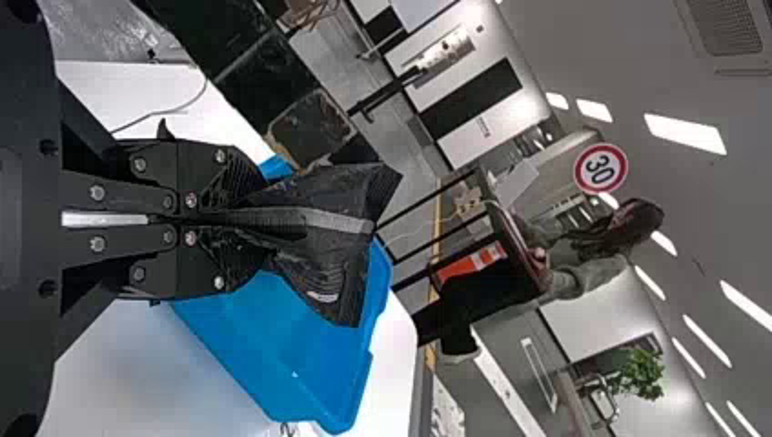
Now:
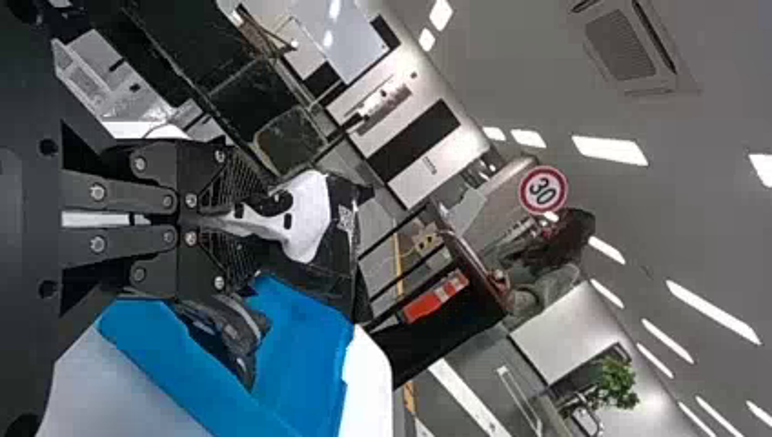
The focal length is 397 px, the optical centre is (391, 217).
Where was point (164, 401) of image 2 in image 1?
[203, 353]
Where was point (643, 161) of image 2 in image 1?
[722, 150]
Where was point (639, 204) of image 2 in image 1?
[707, 196]
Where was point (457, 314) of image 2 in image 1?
[491, 286]
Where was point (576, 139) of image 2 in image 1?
[648, 117]
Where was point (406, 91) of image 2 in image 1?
[470, 46]
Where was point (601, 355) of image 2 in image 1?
[631, 343]
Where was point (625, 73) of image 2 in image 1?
[723, 48]
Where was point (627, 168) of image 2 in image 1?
[700, 155]
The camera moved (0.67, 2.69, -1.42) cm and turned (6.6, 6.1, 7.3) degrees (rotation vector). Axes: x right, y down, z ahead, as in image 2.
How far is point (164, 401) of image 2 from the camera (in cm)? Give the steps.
In image 1: (203, 353)
Lens distortion: small
Without the rotation = (203, 353) rotated by (-6.6, -6.1, -7.3) degrees = (161, 445)
Parallax in y = 445 - 401 = 44 px
Pixels from centre = 445 - 217 = 228 px
Depth = (focal length * move down - pixels from centre * move ahead) / parallax = (397 * 2.69 - 228 * (-1.42)) / 44 = (1067.93 - (-323.76)) / 44 = 1391.69 / 44 = 31.6 cm
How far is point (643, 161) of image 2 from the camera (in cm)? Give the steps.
In image 1: (722, 150)
Lens distortion: small
Without the rotation = (722, 150) rotated by (-6.6, -6.1, -7.3) degrees = (644, 164)
Parallax in y = 164 - 161 = 3 px, too small to triangulate
Estimated depth ≈ 345.2 cm
